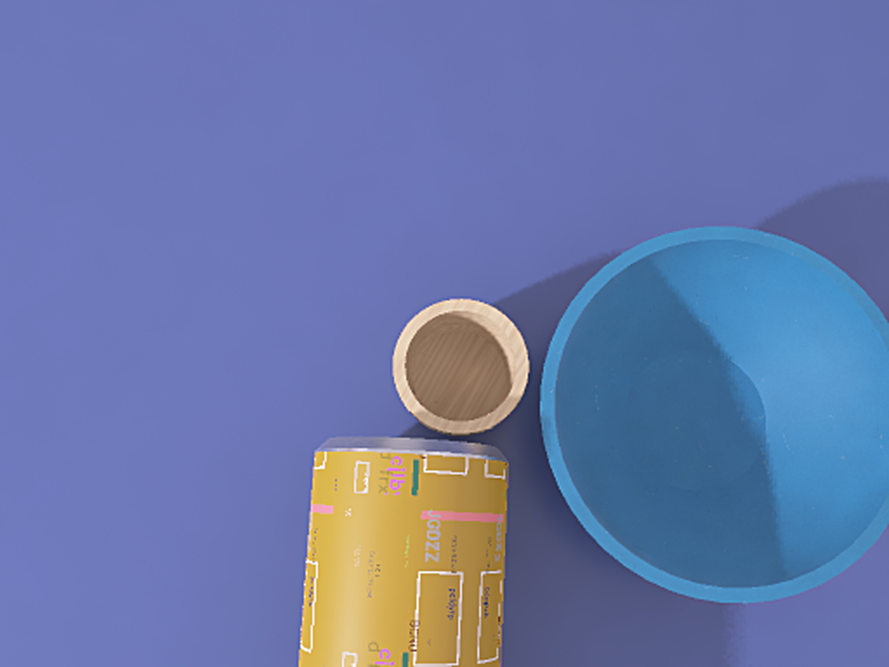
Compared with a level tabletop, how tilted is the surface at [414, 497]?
about 4 deg
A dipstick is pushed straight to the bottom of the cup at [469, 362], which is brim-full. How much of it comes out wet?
about 2.9 centimetres
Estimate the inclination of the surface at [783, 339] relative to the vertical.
about 44 deg
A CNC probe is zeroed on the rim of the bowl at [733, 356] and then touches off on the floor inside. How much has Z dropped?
about 4.2 centimetres
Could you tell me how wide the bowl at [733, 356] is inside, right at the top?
about 11.7 centimetres
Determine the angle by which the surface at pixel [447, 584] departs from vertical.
about 65 deg
